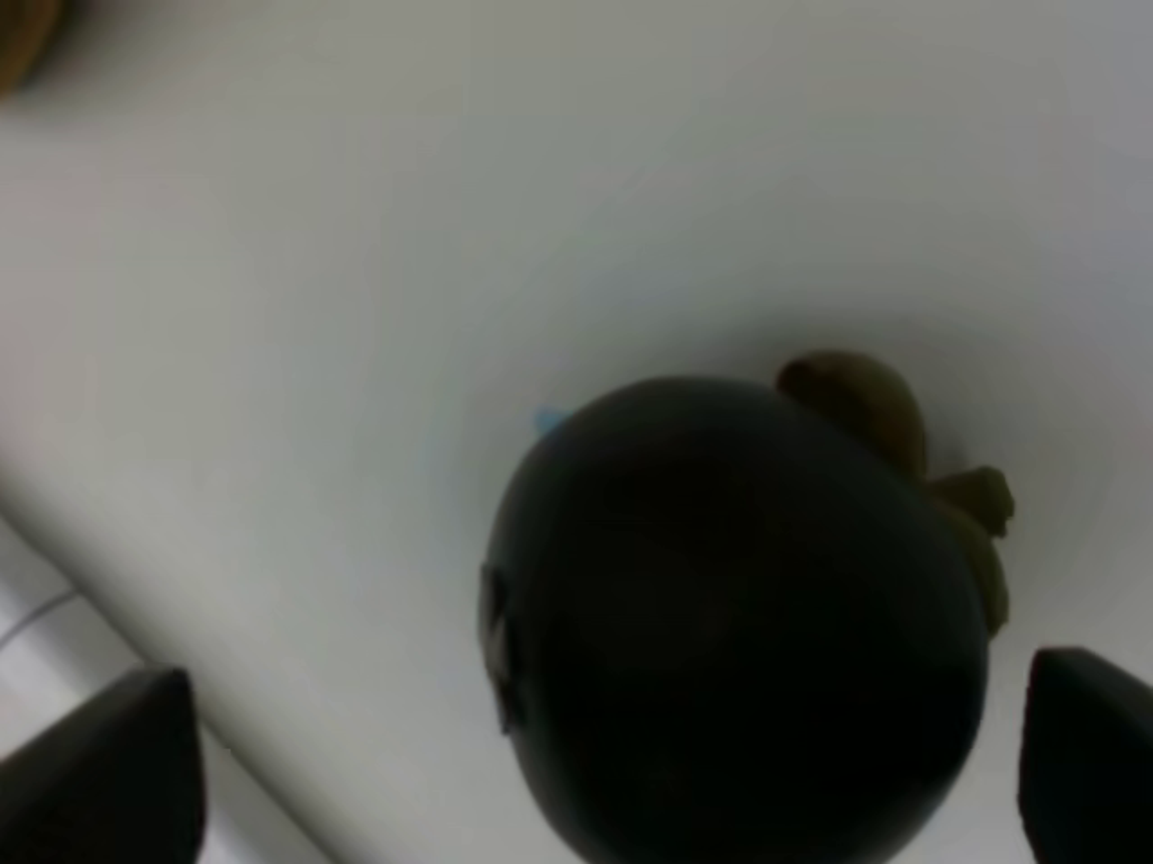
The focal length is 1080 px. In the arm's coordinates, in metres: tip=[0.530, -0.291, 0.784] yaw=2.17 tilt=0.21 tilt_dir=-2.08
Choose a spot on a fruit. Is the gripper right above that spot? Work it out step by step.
Fruit: at (739, 668)
Where the gripper would land: (617, 718)
Gap right in the picture ≈ 0.013 m
Gap up in the picture ≈ 0.008 m
Picture right, in the arm's axes = (cos(yaw), sin(yaw)) = (cos(2.17), sin(2.17)) = (-0.564, 0.826)
Picture up, in the arm's axes = (-sin(yaw), cos(yaw)) = (-0.826, -0.564)
Move = gap right × picture right + gap up × picture up = 0.013 × (-0.564, 0.826) + 0.008 × (-0.826, -0.564) = (-0.014, 0.006) m
Target = tip + move = (0.530, -0.291) + (-0.014, 0.006) = (0.516, -0.285) m
Length of the move = √((-0.014)² + 0.006²) = 0.015 m
Lined up (within 0.02 m)? 0.015 < 0.02, so yes
